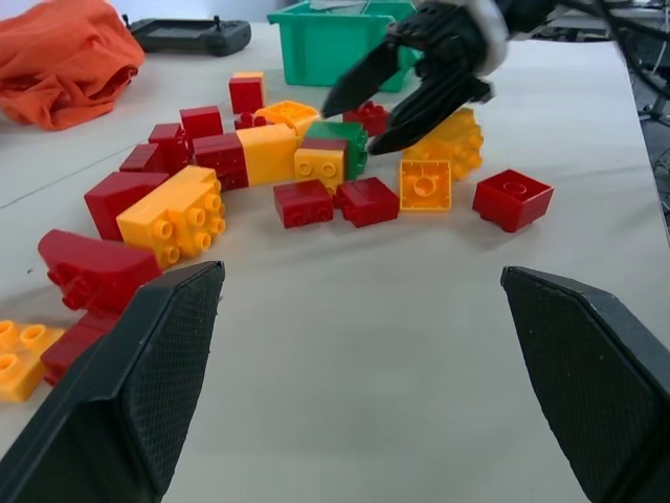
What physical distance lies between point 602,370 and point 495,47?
9.76 inches

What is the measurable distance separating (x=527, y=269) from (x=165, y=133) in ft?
0.931

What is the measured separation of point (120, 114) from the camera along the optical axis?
0.435 m

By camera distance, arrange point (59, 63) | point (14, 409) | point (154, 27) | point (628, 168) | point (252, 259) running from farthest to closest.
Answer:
point (154, 27), point (59, 63), point (628, 168), point (252, 259), point (14, 409)

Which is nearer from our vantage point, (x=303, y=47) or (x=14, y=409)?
(x=14, y=409)

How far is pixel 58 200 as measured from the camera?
28.8 cm

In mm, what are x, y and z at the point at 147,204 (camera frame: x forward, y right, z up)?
(215, -98, 25)

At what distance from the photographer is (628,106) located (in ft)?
1.378

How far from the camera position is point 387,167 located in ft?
1.046

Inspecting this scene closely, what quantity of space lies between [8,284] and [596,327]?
10.39 inches

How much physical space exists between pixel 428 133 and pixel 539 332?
0.218m

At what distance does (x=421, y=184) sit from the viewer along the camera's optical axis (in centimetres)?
26.6

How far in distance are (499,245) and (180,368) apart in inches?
8.25

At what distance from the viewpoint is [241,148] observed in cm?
28.0

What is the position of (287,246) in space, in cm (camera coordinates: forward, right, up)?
(24.3, -2.8, 0.4)

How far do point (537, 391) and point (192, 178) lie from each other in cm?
21.2

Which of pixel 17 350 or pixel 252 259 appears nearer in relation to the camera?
pixel 17 350

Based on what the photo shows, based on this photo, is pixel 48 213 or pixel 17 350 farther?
pixel 48 213

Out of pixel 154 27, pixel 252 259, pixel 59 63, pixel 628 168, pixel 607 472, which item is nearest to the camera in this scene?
pixel 607 472

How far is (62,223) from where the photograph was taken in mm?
264

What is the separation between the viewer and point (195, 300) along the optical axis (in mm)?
81

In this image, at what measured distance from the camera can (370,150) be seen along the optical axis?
29.0 cm

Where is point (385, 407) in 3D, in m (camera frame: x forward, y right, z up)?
(0.158, 0.019, -0.059)
